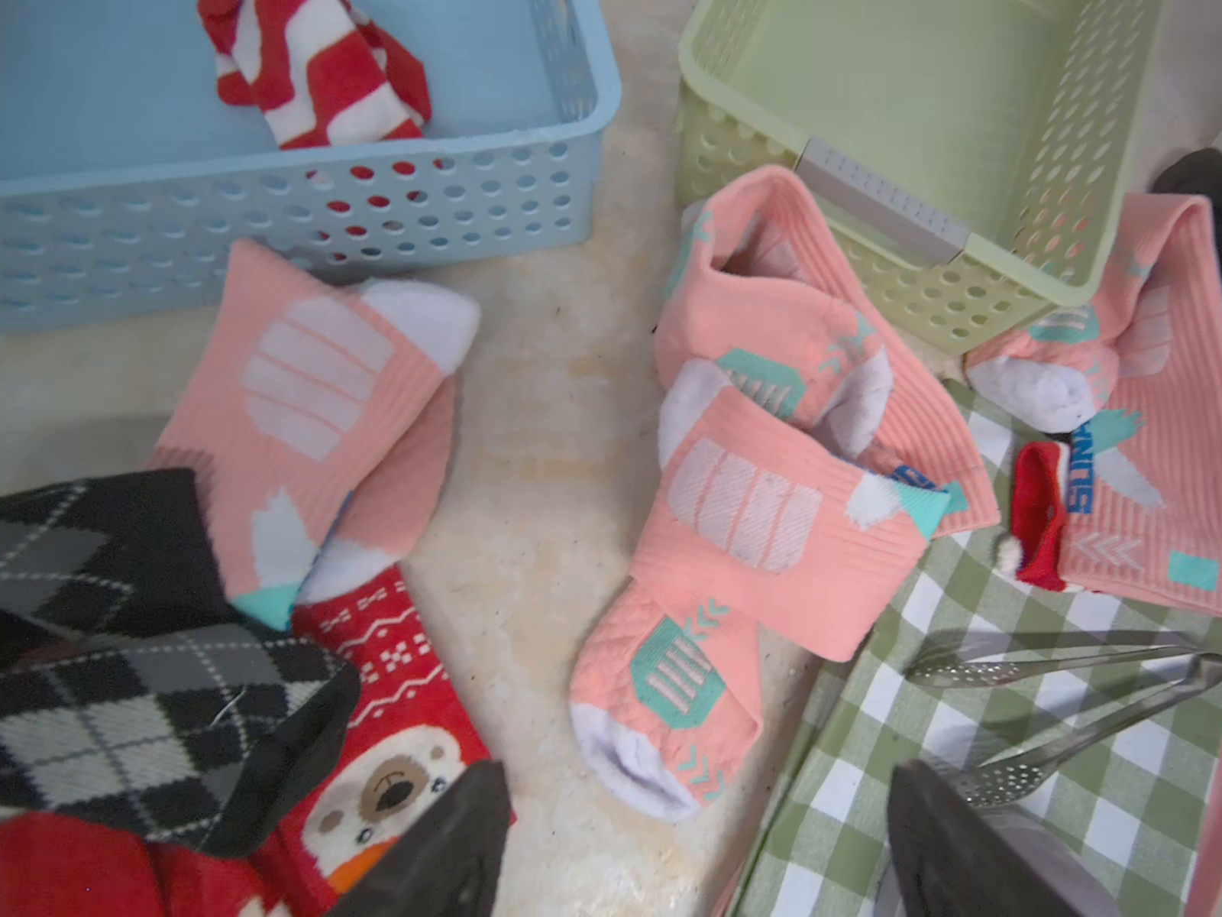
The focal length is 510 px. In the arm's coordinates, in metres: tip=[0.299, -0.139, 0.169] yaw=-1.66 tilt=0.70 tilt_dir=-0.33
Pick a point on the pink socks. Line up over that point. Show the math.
Pink socks: pixel (758, 516)
Where the gripper would land: (621, 674)
Error right in the picture ≈ 0.051 m
Error up in the picture ≈ 0.062 m
Picture right, in the arm's axes = (cos(yaw), sin(yaw)) = (cos(-1.66), sin(-1.66)) = (-0.089, -0.996)
Picture up, in the arm's axes = (-sin(yaw), cos(yaw)) = (0.996, -0.089)
Move = error right * picture right + error up * picture up = 0.051 * (-0.089, -0.996) + 0.062 * (0.996, -0.089) = (0.057, -0.056) m
Target = tip + move = (0.299, -0.139) + (0.057, -0.056) = (0.356, -0.195) m
Distance to move = sqrt(0.057^2 + (-0.056)^2) = 0.080 m
Lined up to begin with (within 0.02 m)? 0.080 >= 0.02, so no
